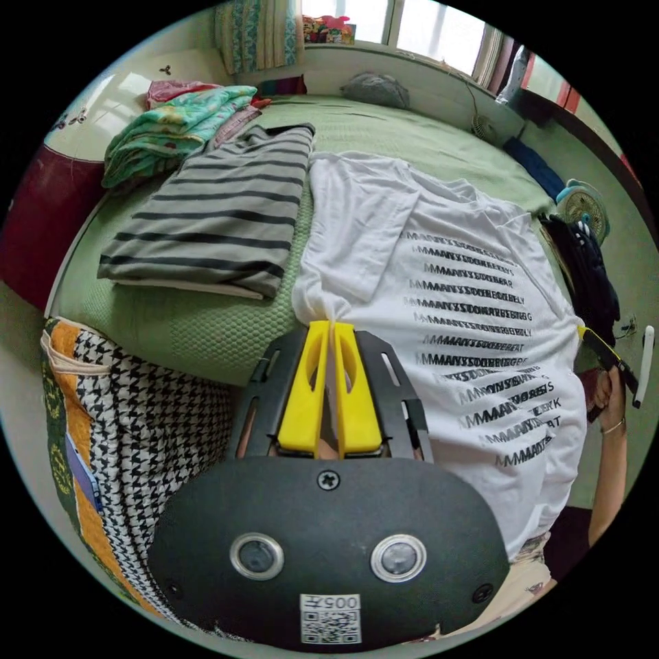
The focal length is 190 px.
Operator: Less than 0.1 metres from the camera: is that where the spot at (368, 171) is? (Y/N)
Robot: N
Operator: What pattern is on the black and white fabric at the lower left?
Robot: It has a houndstooth check pattern.
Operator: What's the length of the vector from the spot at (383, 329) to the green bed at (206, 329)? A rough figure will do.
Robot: 0.24 metres
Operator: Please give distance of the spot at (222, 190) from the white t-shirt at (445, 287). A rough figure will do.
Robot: 0.38 metres
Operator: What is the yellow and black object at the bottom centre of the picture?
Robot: It is a gripper with yellow jaws and a black body.
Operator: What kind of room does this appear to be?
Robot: It appears to be a bedroom with a window at the back.
